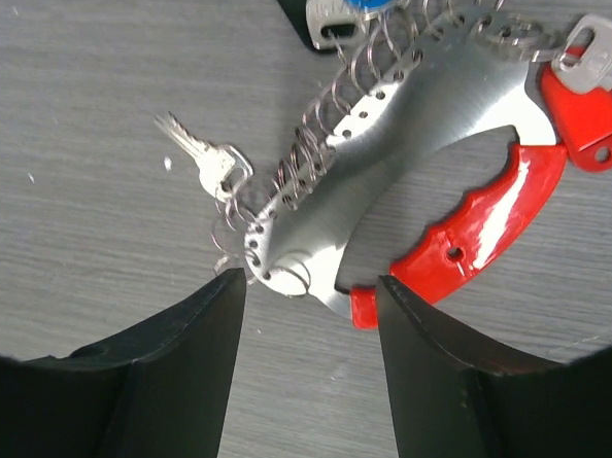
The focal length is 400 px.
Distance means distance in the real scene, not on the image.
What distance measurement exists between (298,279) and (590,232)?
0.423 ft

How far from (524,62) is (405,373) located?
0.412 feet

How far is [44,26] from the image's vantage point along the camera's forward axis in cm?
18.6

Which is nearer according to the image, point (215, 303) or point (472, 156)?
point (215, 303)

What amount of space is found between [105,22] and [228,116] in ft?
0.223

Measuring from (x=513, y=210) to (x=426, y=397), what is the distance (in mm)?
108

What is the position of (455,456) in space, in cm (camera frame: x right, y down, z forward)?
(2.6, 4.0, 7.0)

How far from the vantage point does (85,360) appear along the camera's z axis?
0.067m

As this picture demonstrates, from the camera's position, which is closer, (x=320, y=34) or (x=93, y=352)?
(x=93, y=352)

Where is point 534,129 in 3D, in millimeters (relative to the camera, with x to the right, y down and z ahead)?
(89, -39, 155)

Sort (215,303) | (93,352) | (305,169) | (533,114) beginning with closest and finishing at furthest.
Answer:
(93,352) → (215,303) → (533,114) → (305,169)

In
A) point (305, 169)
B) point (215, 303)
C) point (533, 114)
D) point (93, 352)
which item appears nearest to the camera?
point (93, 352)

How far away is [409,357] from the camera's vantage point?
97mm

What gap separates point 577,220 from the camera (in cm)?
16.3

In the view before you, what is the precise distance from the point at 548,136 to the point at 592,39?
0.036 meters

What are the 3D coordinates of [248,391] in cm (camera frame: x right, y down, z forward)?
(-3.2, 9.2, 22.6)

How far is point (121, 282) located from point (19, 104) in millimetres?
101

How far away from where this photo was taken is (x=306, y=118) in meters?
0.174

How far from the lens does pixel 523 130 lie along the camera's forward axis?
156mm

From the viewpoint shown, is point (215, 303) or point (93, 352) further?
point (215, 303)

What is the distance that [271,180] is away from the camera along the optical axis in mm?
186

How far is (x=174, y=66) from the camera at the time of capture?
0.587 ft

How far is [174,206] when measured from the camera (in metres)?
0.200
